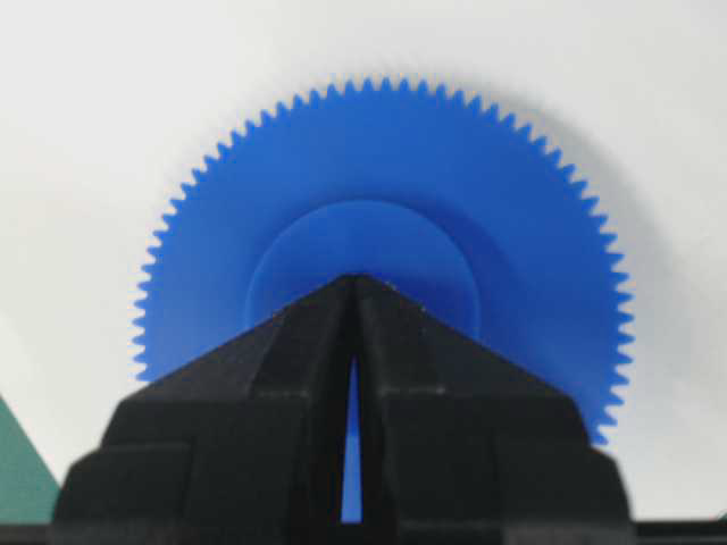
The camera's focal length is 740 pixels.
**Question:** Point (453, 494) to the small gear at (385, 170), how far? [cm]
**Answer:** approx. 11 cm

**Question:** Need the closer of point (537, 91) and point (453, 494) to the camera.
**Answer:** point (453, 494)

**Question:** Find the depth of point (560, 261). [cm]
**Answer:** approx. 17 cm

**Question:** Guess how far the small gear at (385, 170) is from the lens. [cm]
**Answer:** approx. 17 cm

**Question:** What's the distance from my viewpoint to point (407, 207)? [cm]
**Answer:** approx. 17 cm

